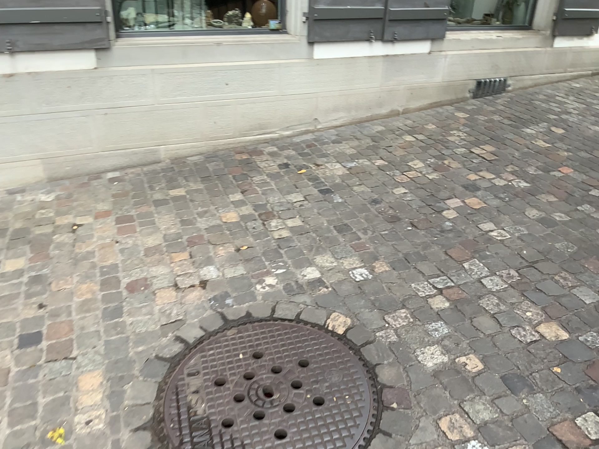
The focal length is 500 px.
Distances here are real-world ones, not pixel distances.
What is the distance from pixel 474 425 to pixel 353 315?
62cm

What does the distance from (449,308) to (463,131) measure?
7.09 feet

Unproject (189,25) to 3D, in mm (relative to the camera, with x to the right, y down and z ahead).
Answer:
(-704, -1336, 3346)

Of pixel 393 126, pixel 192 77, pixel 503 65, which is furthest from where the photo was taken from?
pixel 503 65

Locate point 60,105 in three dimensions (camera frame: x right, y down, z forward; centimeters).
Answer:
(-141, -72, 300)

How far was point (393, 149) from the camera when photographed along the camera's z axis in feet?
11.6

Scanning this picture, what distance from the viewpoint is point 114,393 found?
1679 millimetres

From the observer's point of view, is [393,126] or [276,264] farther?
[393,126]

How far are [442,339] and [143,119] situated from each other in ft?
7.73

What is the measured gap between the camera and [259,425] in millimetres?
1573

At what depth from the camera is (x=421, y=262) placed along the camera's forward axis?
2.34 m

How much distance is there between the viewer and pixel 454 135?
373 centimetres

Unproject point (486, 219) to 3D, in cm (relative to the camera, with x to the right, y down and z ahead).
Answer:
(103, -3, 267)

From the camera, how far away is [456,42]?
4.12 meters

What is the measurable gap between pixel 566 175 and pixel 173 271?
249 centimetres

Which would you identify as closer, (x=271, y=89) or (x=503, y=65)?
(x=271, y=89)

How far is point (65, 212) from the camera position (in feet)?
9.10

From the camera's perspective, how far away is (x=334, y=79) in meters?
3.77

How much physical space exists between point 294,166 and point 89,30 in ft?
4.78

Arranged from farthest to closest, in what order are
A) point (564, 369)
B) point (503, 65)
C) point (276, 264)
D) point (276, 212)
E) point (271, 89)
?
point (503, 65) > point (271, 89) > point (276, 212) > point (276, 264) > point (564, 369)

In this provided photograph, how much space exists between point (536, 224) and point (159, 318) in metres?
1.96

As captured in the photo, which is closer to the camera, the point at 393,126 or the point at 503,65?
the point at 393,126

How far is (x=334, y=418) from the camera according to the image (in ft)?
5.23
